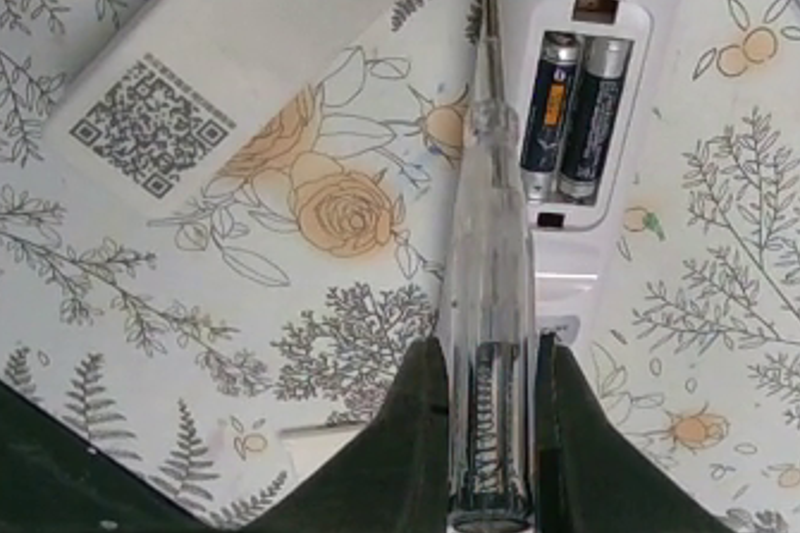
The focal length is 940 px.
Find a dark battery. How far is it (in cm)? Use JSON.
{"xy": [607, 53], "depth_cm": 21.7}
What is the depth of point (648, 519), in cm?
8.0
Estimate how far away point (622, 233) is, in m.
0.27
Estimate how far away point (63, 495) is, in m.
0.30
